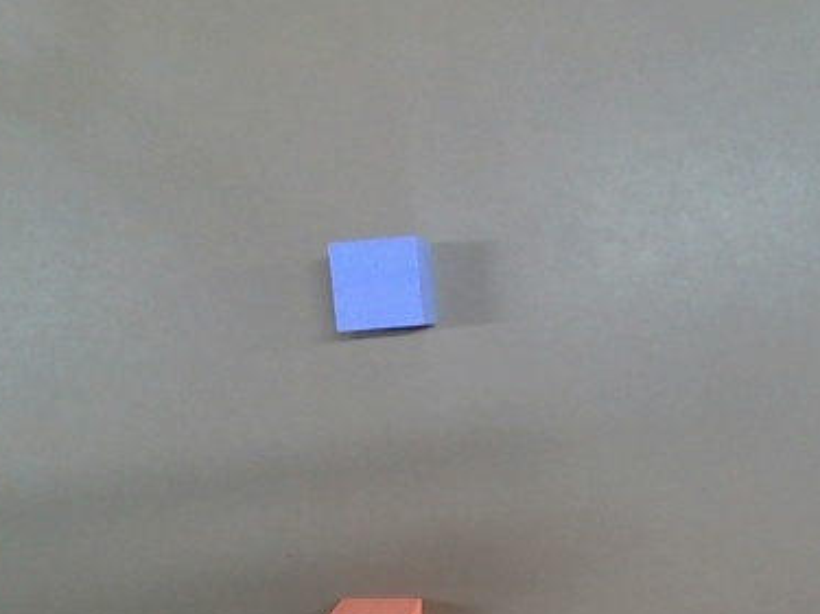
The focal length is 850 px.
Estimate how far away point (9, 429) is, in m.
0.650
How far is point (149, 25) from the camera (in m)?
0.608
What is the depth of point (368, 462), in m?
0.641
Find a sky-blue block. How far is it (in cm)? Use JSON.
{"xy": [383, 278], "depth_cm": 56.3}
